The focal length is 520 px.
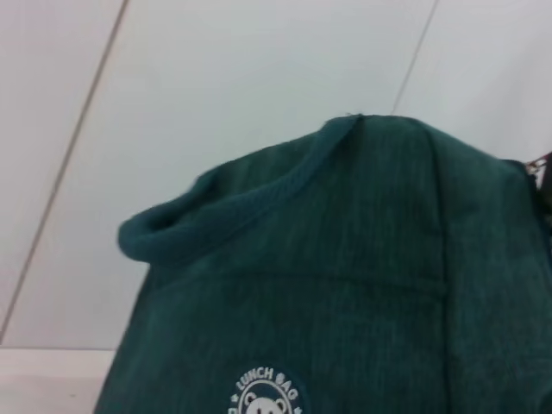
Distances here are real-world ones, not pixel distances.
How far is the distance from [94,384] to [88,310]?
0.06 meters

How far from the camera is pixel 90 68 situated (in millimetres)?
371

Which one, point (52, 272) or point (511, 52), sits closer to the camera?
point (52, 272)

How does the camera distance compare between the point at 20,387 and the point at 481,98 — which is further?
the point at 481,98

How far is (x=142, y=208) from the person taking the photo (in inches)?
17.07

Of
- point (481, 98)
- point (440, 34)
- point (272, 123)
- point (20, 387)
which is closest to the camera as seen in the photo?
point (20, 387)

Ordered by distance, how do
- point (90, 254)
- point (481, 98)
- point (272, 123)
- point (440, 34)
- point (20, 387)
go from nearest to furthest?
point (20, 387), point (90, 254), point (272, 123), point (440, 34), point (481, 98)

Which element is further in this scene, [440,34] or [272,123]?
[440,34]

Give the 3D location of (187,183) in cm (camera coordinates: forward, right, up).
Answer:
(45.6, -7.2, 2.3)

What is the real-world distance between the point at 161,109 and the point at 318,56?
18.3 centimetres

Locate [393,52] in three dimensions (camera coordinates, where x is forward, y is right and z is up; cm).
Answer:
(60.0, 14.0, 17.9)

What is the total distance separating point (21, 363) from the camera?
1.263 ft

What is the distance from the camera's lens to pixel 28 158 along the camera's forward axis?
360 millimetres

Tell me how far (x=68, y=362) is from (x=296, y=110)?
0.30 m

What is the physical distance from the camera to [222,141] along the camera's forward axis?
46.9cm

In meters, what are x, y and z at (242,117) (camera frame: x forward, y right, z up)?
(0.476, -0.025, 0.083)

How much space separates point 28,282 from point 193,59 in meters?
0.21

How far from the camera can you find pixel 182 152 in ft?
1.45

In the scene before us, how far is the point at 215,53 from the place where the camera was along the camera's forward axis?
0.44m

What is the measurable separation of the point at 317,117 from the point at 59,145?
26.6 cm

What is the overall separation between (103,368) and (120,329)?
0.04 m

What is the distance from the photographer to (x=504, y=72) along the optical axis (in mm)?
806

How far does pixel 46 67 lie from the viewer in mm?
351
